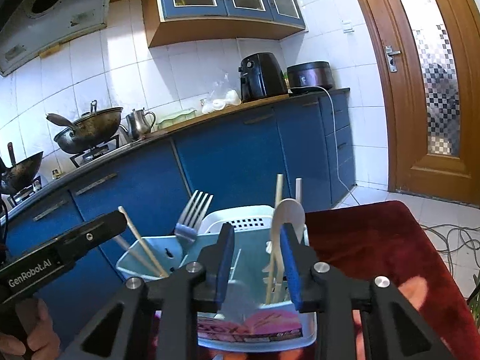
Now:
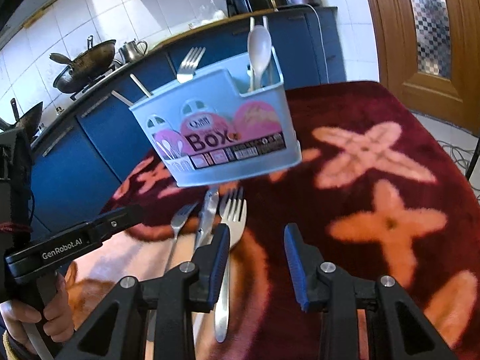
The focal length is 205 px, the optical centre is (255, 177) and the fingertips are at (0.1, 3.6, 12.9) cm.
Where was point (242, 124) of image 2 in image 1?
[257, 325]
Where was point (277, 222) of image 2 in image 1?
out of view
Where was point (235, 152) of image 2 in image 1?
[244, 338]
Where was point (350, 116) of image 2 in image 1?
[373, 269]
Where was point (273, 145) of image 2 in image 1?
[289, 336]
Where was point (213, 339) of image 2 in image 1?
out of view
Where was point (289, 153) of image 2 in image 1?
[305, 338]
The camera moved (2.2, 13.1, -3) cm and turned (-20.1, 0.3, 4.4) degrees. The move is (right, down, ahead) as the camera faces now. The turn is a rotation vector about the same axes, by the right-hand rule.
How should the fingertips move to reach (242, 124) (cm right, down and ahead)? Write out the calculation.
In image 1: (257, 325)
Lens distortion: too large to triangulate
Estimated depth ≈ 21.6 cm
Right of the camera = (x − centre x) × depth ÷ focal length = (242 − 255) × 21.6 ÷ 205 = -1.4 cm
Down from the camera = (y − centre y) × depth ÷ focal length = (124 − 177) × 21.6 ÷ 205 = -5.6 cm
From the fingertips = (right, down, depth) − fingertips = (-1.4, -5.6, 21.6) − (0.1, 3.6, 12.9) = (-1.5, -9.2, 8.7) cm
If I closed now, would that point be between the fingertips? no
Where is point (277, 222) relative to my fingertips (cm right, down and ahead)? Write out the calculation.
In image 1: out of view, so can't triangulate
Estimated depth ≈ 18.7 cm
Right of the camera = (x − centre x) × depth ÷ focal length = (277 − 255) × 18.7 ÷ 205 = 2.0 cm
Down from the camera = (y − centre y) × depth ÷ focal length = (222 − 177) × 18.7 ÷ 205 = 4.1 cm
From the fingertips = (right, down, depth) − fingertips = (2.0, 4.1, 18.7) − (0.1, 3.6, 12.9) = (1.9, 0.5, 5.8) cm
If I closed now, would that point be between the fingertips? no
